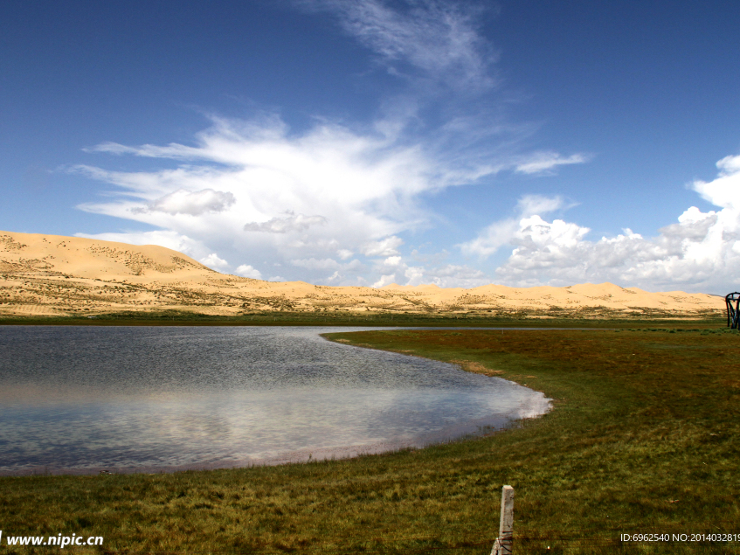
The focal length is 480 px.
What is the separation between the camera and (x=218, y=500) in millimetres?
10708

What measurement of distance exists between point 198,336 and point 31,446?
55.9 metres

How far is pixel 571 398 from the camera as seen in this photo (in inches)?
1005

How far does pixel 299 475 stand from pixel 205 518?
380cm

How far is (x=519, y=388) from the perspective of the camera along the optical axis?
29.9 m

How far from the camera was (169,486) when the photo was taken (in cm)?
1169

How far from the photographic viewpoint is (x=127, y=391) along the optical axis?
27.0 meters

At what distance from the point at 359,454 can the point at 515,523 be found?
7344 mm

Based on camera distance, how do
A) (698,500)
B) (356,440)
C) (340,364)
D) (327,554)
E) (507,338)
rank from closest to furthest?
(327,554) < (698,500) < (356,440) < (340,364) < (507,338)

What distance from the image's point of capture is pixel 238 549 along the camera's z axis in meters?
8.23

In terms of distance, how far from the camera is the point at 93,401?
78.7 feet

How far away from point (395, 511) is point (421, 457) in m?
5.29

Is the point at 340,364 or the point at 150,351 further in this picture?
the point at 150,351

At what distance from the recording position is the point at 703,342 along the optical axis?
55413 millimetres

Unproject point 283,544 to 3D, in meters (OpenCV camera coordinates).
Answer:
(-1.51, 4.68, 8.34)

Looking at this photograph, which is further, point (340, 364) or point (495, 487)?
point (340, 364)

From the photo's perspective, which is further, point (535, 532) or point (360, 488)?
point (360, 488)

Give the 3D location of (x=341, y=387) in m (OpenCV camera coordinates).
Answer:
(-1.77, 6.76, 29.23)

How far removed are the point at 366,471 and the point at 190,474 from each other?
4947mm

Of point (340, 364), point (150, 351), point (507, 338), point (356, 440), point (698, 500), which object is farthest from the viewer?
point (507, 338)

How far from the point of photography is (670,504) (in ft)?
33.0

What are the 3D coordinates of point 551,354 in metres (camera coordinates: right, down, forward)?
(17.06, 7.28, 45.11)

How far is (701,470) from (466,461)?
597 cm
